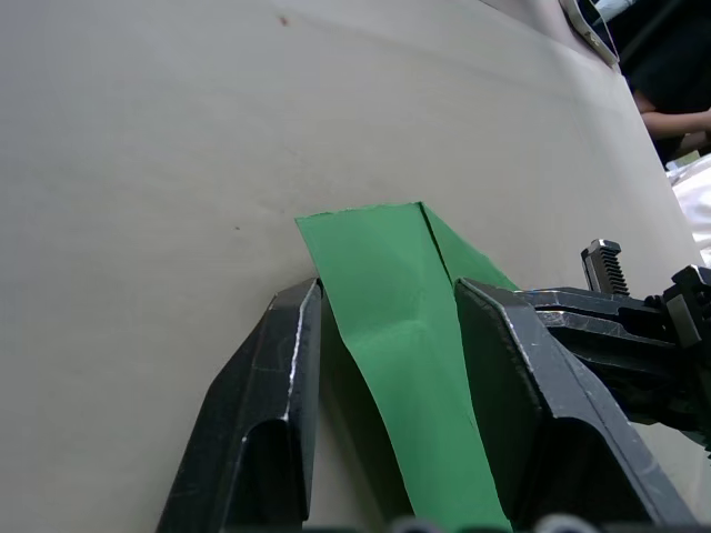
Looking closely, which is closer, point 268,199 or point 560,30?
point 268,199

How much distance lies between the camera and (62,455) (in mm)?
73

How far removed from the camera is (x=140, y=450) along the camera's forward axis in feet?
0.265

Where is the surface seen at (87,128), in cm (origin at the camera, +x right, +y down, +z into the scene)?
(-6.0, -3.0, 9.6)

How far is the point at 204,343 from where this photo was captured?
96 mm

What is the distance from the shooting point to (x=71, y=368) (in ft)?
0.258

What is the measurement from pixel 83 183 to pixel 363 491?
3.73 inches

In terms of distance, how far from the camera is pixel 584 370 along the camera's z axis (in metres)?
0.066

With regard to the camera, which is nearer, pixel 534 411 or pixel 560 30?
pixel 534 411

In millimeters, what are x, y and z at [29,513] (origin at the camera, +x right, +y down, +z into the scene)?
(-52, 39, 68)

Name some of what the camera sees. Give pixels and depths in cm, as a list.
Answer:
- paper [389, 301]: 13.0 cm

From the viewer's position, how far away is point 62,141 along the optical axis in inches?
3.60

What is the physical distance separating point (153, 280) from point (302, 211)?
48 mm

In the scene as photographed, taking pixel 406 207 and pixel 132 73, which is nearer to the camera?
pixel 132 73

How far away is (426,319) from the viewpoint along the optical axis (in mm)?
137

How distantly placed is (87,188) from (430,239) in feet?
0.351

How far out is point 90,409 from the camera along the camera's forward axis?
3.07 inches
